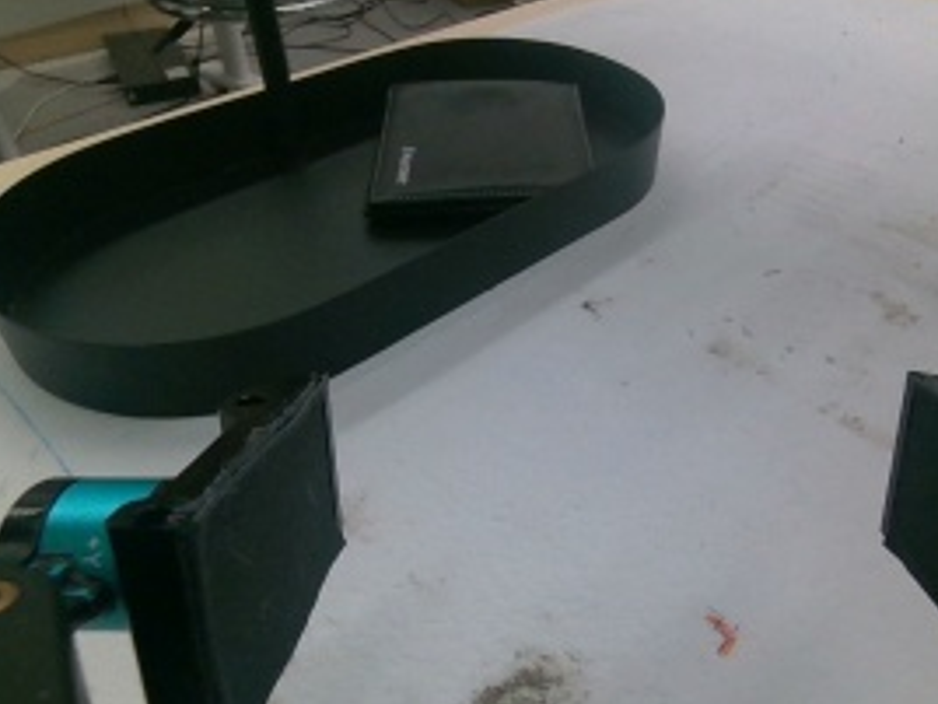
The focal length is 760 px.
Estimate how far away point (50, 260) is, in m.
0.293
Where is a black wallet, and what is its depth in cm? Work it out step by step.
Position in the image: (488, 141)
Opposite edges: (379, 150), (589, 150)
Apparent size = 589 - 379 = 210 px
Physical size ~ 9.5 cm
Distance from the camera = focal length * physical size / apparent size = 760 * 9.5 / 210 = 34.4 cm
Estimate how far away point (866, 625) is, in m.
0.193
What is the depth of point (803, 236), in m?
0.331
